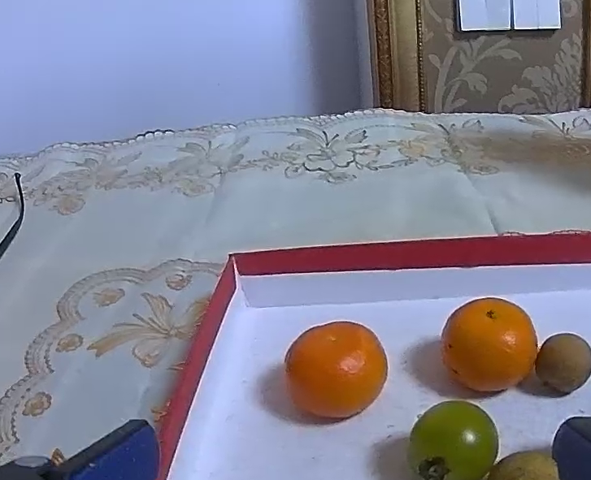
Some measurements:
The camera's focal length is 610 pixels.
The distance from the camera to the point at (337, 156) is 54 cm.
When the point at (267, 421) and the point at (141, 149) are compared by distance to the camera, the closer is the point at (267, 421).
Between the point at (57, 200) and the point at (35, 75), the one lying at greater depth is the point at (35, 75).
From the camera's viewpoint, the closer of the point at (38, 233) and the point at (47, 358) is the point at (47, 358).
